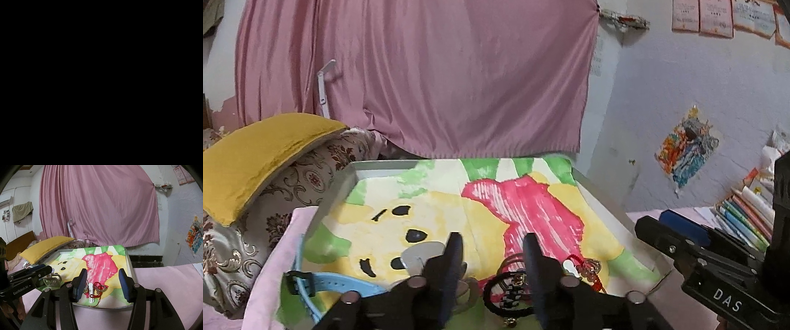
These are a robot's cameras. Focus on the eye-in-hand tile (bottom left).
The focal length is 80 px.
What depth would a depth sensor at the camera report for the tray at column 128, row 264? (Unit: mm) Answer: 240 mm
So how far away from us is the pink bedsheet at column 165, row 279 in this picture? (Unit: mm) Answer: 170 mm
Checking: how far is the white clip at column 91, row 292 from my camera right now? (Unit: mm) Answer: 175 mm
